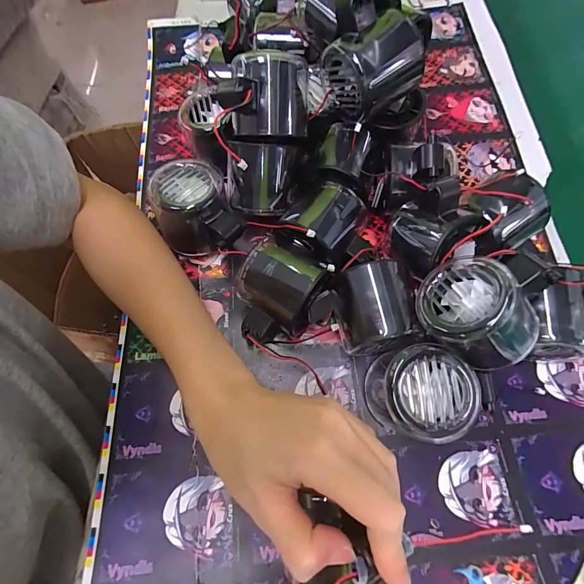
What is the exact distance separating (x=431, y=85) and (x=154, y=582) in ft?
1.581

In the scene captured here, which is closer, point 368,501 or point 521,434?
point 368,501

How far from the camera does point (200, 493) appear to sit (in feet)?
0.767

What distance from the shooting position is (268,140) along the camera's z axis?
0.252 meters

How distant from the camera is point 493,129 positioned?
343 millimetres

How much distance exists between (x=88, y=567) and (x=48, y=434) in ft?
0.284

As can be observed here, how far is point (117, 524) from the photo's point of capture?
22.2 centimetres

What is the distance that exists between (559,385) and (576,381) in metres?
0.013

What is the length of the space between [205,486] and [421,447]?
5.93 inches

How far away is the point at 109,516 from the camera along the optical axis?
0.224 metres

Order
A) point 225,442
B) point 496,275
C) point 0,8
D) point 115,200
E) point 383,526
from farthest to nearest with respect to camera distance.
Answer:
point 0,8 > point 115,200 > point 496,275 > point 225,442 > point 383,526

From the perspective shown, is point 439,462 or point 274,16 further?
point 274,16

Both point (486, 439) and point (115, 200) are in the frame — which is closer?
point (486, 439)

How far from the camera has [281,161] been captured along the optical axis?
272mm

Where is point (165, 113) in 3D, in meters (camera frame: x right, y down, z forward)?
(-0.134, -0.189, 0.371)

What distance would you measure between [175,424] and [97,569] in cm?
8.9

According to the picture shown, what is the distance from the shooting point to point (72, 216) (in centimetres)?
25.1

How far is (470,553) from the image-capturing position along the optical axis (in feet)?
0.721

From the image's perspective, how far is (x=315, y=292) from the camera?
0.797ft

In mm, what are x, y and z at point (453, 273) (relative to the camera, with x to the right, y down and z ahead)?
(102, -11, 221)

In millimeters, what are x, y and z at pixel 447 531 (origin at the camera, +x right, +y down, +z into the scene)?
(100, 155, 226)

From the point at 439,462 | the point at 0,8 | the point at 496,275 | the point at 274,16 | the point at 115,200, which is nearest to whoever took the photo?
the point at 496,275

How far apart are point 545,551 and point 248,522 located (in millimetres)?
186
